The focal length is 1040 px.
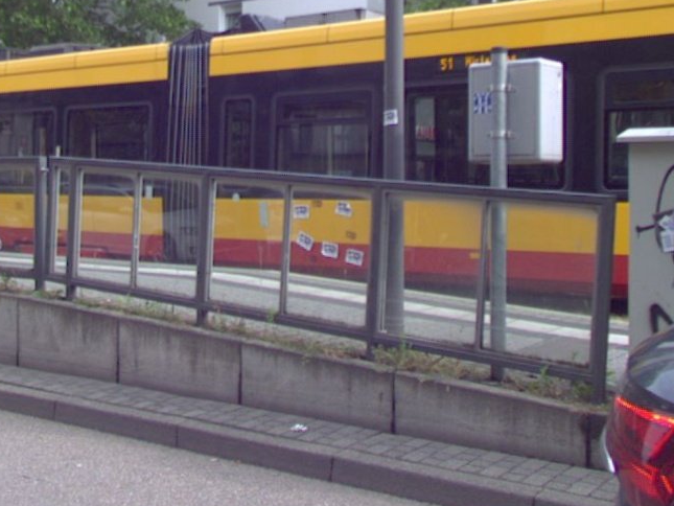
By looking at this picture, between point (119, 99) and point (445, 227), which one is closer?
point (445, 227)

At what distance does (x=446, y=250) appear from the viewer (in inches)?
468

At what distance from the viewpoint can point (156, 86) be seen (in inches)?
562

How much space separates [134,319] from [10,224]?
10332mm

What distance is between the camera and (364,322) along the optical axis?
6.18 metres

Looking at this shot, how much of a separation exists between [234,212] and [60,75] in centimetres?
399

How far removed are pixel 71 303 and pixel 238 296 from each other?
1250 millimetres

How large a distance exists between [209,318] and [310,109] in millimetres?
9535

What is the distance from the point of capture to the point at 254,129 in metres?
16.0

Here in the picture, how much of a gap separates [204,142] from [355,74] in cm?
260

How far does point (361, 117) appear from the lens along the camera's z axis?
49.8 ft

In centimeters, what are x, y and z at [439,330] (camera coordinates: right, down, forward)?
(58, 44, 630)

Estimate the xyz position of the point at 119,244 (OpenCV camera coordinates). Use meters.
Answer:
(-3.11, -0.12, 14.71)

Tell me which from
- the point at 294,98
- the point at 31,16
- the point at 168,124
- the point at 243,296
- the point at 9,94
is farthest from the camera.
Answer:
the point at 31,16

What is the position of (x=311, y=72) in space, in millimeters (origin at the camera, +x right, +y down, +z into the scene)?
(-306, -2150, 12768)

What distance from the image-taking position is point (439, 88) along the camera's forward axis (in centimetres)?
1189

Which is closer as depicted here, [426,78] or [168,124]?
[426,78]

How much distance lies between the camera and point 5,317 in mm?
7086

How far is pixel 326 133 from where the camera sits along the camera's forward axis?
41.9ft

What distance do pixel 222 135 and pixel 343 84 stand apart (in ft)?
6.23

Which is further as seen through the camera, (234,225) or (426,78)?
(234,225)

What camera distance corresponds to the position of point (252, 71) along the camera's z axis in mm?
13270

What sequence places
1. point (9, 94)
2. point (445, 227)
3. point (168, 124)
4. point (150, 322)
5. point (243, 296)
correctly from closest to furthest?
point (150, 322), point (243, 296), point (445, 227), point (168, 124), point (9, 94)
